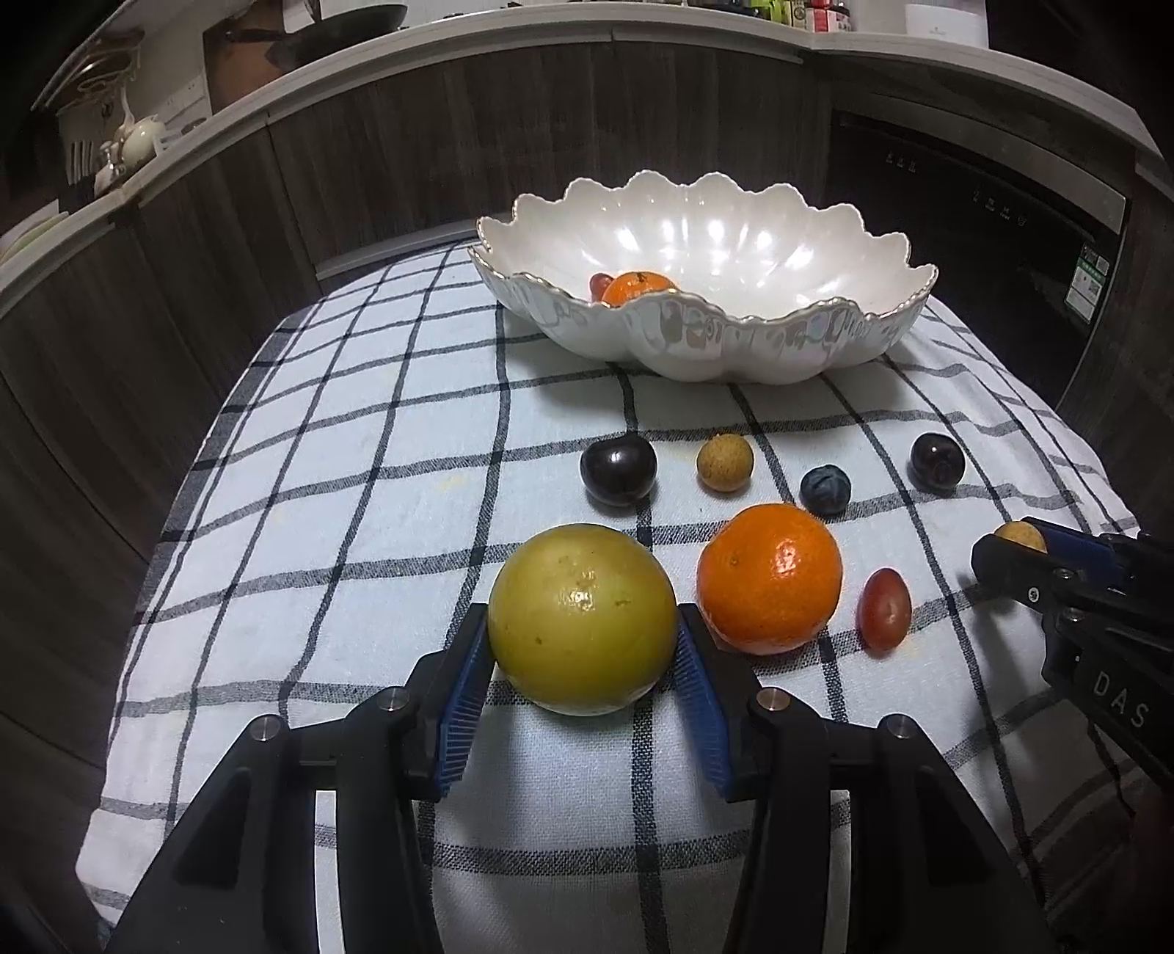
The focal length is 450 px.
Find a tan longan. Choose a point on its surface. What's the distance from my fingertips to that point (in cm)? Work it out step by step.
Where the fingertips would meet: pixel (579, 617), depth ≈ 13.1 cm
Tan longan: pixel (726, 461), depth ≈ 16.4 cm
Forward = object depth - fingertip depth = 16.4 - 13.1 = 3.3 cm
Right of the fingertips ≈ 5.5 cm
Down from the fingertips ≈ -4.9 cm
Total distance = sqrt(forward^2 + right^2 + down^2) = sqrt(3.3^2 + 5.5^2 + (-4.9)^2) = 8.1 cm
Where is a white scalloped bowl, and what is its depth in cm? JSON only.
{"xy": [734, 344], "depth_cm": 16.1}
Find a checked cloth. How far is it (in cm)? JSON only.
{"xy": [352, 514], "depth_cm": 18.3}
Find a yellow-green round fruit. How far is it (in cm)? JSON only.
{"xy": [582, 618], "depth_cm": 9.0}
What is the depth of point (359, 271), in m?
0.69
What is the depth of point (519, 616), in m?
0.09
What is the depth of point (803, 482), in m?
0.17
